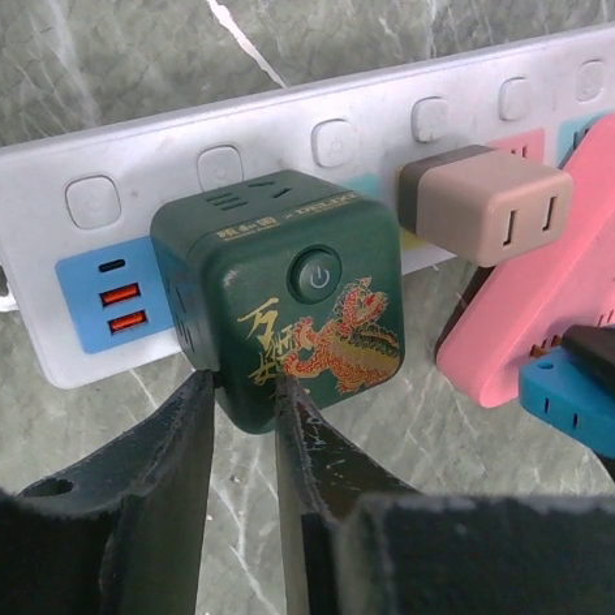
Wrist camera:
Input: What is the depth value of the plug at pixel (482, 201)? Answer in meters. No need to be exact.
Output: Roughly 0.18 m from the viewpoint.
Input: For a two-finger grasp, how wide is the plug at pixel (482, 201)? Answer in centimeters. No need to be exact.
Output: My estimate is 6 cm.
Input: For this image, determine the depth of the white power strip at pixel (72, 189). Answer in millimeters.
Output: Approximately 168 mm.
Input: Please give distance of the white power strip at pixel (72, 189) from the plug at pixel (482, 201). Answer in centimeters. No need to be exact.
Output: Straight line: 13 cm.
